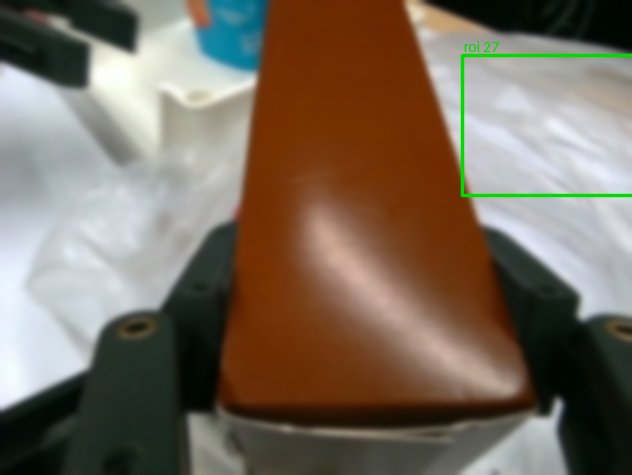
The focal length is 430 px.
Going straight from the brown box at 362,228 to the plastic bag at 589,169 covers 0.200 m.
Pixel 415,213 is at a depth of 0.095 m.
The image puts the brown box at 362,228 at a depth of 0.092 m.
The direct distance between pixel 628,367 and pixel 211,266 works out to 0.070 m.
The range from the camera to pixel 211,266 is 0.084 m.
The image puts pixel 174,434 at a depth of 0.050 m.
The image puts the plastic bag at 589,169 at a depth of 0.232 m.
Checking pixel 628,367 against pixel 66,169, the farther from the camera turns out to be pixel 66,169.
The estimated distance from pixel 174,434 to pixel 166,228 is 0.164 m.
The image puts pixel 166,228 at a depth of 0.203 m.
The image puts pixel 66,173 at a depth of 0.317 m.
